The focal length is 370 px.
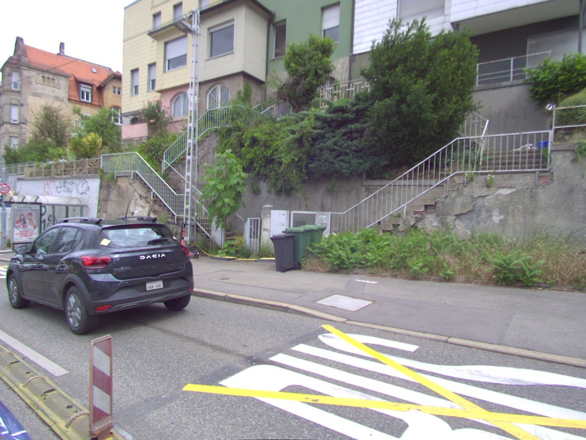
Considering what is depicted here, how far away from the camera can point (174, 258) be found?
4548 mm

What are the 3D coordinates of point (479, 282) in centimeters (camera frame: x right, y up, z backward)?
(355, -116, -712)

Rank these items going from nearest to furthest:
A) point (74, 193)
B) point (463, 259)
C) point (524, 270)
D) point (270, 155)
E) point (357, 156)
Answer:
point (524, 270) < point (463, 259) < point (357, 156) < point (270, 155) < point (74, 193)

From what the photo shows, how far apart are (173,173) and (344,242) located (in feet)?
36.1

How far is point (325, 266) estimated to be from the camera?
359 inches

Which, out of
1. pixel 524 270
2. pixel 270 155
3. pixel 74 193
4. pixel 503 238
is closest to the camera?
pixel 524 270

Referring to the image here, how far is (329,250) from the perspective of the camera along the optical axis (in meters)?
9.16

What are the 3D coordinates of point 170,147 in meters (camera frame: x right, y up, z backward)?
(-5.82, 3.31, -17.07)

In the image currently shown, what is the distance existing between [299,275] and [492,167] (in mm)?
6263

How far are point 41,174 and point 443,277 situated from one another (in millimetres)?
24677

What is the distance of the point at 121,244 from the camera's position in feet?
14.4

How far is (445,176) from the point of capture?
1106 centimetres

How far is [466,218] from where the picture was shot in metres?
9.01

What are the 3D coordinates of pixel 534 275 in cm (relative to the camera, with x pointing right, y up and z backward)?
(427, -96, -666)

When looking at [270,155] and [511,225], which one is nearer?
[511,225]

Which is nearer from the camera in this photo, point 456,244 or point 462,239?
point 456,244

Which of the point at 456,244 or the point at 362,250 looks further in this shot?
the point at 362,250

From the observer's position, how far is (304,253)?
9466 millimetres

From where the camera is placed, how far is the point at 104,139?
24190mm

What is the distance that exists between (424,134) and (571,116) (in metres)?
3.64

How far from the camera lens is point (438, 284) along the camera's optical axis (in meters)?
7.32

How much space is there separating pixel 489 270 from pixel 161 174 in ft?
47.5

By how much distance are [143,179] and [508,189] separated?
1369cm
